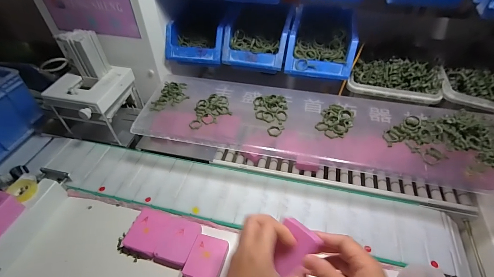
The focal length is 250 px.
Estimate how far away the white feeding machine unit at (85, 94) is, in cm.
53.1
